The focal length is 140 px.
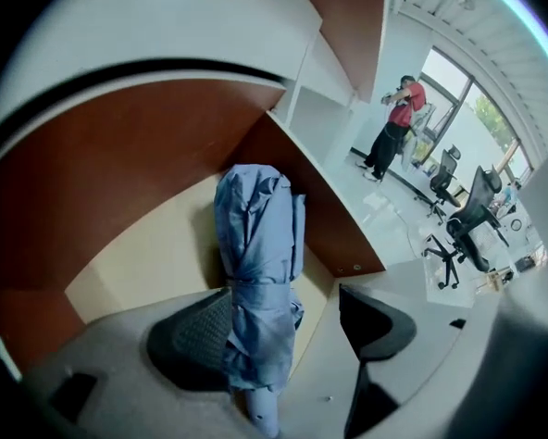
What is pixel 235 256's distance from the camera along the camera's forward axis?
0.112 metres

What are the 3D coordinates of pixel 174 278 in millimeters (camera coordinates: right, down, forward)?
(-111, 65, 132)

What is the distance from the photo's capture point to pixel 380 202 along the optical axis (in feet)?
4.439

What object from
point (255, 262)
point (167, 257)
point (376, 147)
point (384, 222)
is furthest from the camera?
point (376, 147)

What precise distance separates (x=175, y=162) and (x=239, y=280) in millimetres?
118

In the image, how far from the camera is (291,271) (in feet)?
0.396

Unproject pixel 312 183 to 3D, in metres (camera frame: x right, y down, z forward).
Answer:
(0.046, -0.043, 0.162)

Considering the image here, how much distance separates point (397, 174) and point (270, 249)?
298.0 centimetres

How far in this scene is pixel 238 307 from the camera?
10.5cm

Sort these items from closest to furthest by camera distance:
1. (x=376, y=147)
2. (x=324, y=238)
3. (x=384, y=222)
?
(x=324, y=238) < (x=384, y=222) < (x=376, y=147)

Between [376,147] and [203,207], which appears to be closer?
[203,207]

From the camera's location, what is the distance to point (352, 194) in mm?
1301

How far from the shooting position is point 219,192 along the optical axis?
0.121 m

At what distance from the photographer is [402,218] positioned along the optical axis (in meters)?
1.270

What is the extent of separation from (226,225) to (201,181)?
10.8 cm

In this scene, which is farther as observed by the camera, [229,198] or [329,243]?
[329,243]

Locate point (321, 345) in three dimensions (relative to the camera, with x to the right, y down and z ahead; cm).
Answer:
(6.5, 18.1, 15.2)

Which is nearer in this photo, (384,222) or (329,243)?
(329,243)

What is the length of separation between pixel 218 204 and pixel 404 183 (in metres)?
3.108

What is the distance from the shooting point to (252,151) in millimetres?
177

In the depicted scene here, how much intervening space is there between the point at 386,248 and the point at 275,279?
1.263 m

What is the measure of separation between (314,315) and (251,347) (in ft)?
0.461

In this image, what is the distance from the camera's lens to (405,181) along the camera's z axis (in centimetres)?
191.0
